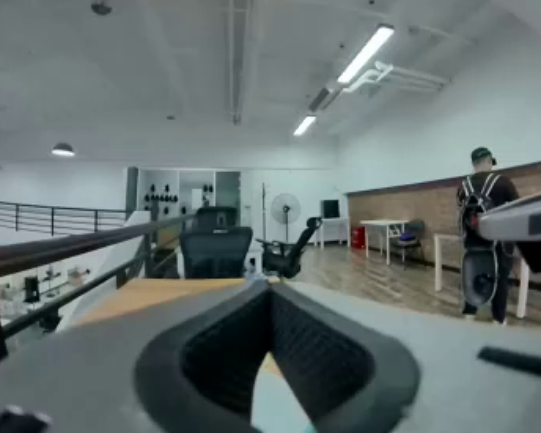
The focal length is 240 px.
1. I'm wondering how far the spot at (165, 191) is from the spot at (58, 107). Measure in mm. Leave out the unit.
3285
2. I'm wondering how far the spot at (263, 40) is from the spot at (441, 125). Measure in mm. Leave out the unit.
2898
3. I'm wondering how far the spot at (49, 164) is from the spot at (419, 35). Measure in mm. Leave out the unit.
7684
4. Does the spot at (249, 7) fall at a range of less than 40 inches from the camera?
No
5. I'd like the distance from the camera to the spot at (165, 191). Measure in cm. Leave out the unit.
598.8
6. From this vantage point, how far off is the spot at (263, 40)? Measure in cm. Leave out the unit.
266.9
